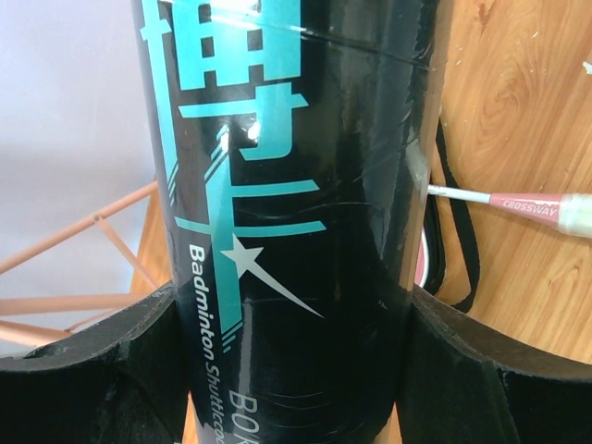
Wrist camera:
Can you tell how far the surface at x=373, y=42 is from the camera in cm? Tell me briefly. -> Depth: 6.7 cm.
depth from camera for the surface at x=479, y=408
(Unit: cm) Tell me briefly. -> About 6.7 cm from the camera.
Tell me the distance from the viewpoint to the surface at x=18, y=203. (Unit: cm) Tell me briefly. -> Approximately 60.4 cm.
Camera-to-surface at x=369, y=351 range in cm? Tell me briefly. -> Roughly 9.4 cm from the viewpoint.
The surface at x=252, y=244 or the surface at x=128, y=266: which one is nearer the camera? Tell me briefly. -> The surface at x=252, y=244, by the look of it.
dist the surface at x=516, y=55 to the surface at x=252, y=244 in cm? Tell me briefly. -> Somewhere around 28.9 cm.
Not the pixel distance, the real one: how far is the surface at x=479, y=408 from the surface at x=373, y=42 in cm? Answer in a sentence. -> The distance is about 6.5 cm.
